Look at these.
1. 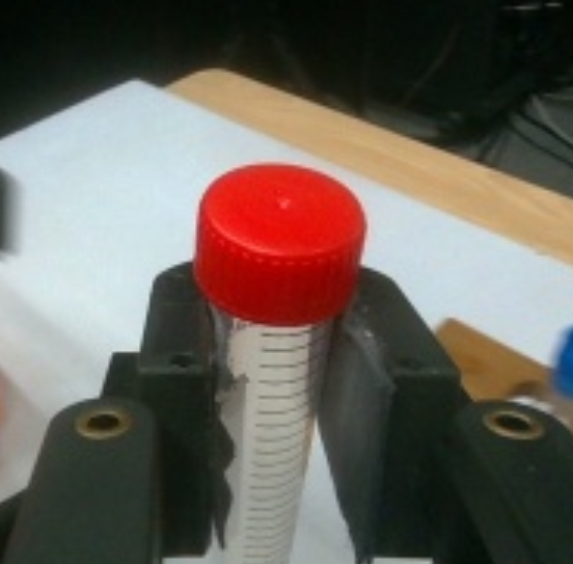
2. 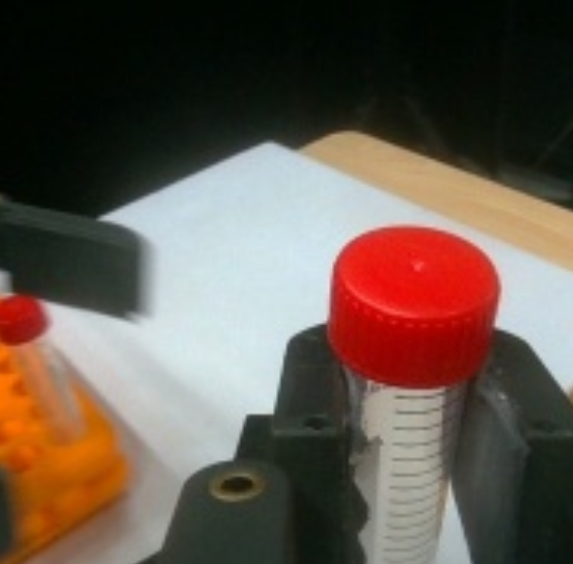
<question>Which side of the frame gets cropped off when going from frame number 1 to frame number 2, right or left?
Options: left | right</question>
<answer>right</answer>
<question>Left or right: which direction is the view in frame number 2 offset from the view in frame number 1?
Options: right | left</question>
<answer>left</answer>
